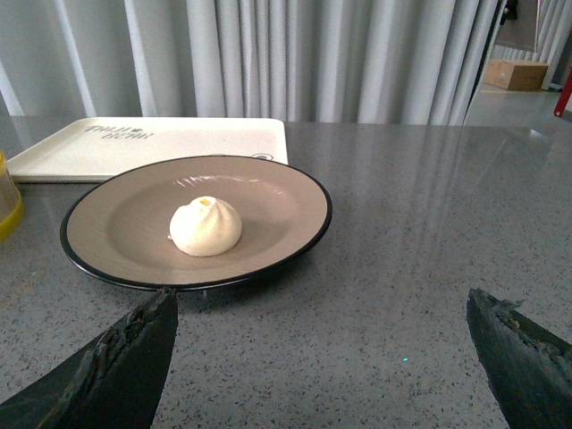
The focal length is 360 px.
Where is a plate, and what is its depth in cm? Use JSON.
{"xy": [277, 202], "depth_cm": 35.1}
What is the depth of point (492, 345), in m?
0.088
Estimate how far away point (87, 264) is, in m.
0.234
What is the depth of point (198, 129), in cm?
65.9
